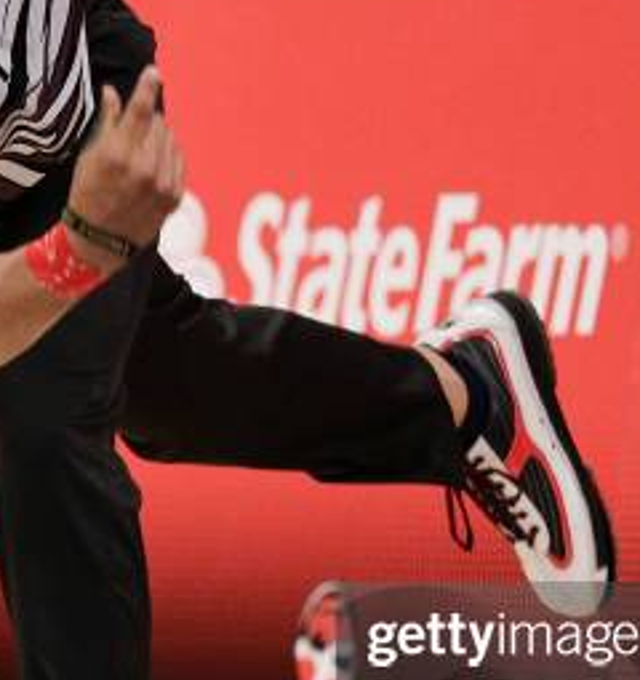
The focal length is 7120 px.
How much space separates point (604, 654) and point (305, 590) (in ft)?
3.80

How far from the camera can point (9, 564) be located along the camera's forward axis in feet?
34.8

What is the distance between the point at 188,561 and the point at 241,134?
1033 millimetres

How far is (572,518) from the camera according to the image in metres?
14.2

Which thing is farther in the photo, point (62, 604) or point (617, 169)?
point (617, 169)

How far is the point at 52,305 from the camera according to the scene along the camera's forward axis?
8.78 meters

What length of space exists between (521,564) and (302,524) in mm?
1526

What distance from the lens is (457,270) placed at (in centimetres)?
1590

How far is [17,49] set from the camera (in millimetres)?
10538

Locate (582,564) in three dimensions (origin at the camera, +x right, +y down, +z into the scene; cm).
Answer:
(53, 45, 1434)

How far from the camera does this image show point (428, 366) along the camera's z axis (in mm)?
13073

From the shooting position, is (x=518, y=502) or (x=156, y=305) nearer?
(x=156, y=305)

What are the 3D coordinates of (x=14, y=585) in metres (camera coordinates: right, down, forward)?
(-0.45, 0.37, 10.59)

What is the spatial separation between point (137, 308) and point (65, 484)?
0.41 meters

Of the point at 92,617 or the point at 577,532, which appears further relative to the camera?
the point at 577,532

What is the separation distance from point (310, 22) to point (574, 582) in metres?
2.47

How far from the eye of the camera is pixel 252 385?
11.9 meters

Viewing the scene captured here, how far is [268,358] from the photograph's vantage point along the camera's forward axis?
469 inches

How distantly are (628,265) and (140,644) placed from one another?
15.9 feet

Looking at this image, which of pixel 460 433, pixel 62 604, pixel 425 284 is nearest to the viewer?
pixel 62 604

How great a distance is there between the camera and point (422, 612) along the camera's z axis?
51.5 ft

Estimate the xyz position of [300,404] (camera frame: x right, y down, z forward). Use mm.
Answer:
(-34, 109, 12133)

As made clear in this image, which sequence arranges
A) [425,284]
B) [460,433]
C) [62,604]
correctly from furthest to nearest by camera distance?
[425,284] → [460,433] → [62,604]
